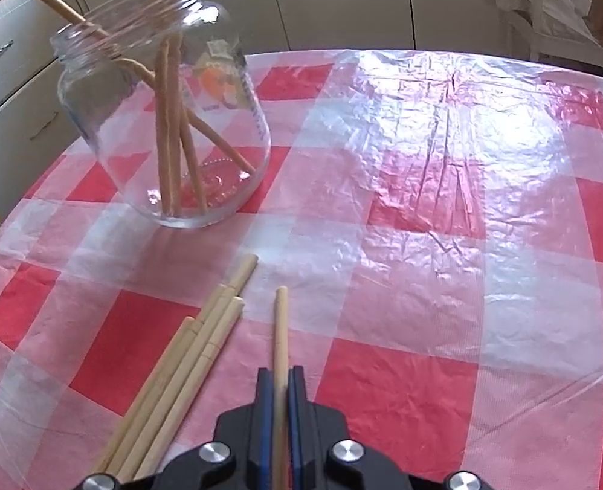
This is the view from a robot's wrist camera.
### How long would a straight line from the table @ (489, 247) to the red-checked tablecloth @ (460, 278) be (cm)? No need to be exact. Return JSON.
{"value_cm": 2}

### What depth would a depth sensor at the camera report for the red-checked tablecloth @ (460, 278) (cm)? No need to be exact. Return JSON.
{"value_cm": 14}

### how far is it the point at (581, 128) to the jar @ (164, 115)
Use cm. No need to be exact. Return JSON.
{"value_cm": 24}

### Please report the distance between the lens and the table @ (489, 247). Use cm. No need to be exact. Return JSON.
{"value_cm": 15}

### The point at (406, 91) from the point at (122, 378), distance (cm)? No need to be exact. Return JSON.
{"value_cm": 24}

